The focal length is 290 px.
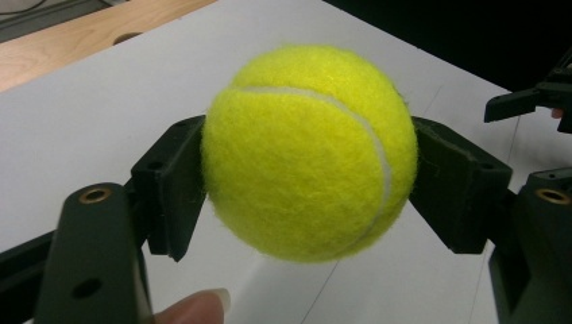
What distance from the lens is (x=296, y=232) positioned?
0.280 feet

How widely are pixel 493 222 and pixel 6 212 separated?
26.1cm

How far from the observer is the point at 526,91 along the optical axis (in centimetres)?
25.9

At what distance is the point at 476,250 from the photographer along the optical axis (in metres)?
0.085

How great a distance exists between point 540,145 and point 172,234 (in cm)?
39.4

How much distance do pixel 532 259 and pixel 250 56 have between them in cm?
31.7

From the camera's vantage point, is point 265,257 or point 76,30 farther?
point 76,30

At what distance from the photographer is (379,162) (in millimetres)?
80

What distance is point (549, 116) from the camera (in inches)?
13.93

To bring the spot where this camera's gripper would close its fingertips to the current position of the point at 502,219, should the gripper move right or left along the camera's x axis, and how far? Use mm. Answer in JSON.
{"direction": "right", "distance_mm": 52}

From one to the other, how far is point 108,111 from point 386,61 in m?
0.318

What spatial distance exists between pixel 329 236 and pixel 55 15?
193.1 centimetres

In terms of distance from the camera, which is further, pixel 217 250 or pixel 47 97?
pixel 47 97

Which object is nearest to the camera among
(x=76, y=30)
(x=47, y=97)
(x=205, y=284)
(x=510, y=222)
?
(x=510, y=222)

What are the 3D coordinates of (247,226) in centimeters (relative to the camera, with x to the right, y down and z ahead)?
(-1.2, 2.0, 9.1)

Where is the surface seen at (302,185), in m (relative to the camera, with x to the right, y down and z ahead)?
(0.005, 0.006, 0.079)

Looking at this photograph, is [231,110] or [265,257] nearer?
[231,110]

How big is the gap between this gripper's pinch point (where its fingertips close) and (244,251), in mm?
115

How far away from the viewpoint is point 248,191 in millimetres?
85

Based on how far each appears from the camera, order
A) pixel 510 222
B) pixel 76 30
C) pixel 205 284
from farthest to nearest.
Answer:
pixel 76 30, pixel 205 284, pixel 510 222

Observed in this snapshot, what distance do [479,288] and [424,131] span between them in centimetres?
17.9

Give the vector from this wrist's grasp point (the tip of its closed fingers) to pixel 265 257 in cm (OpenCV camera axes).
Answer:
(-1.9, 6.9, 9.0)

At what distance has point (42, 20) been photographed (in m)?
1.401

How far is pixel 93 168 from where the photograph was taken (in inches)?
8.50

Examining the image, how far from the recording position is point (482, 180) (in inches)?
3.01

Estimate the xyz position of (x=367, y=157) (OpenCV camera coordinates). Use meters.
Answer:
(0.022, -0.001, 0.079)

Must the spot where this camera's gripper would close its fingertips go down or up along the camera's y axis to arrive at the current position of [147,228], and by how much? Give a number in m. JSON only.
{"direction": "down", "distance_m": 0.023}
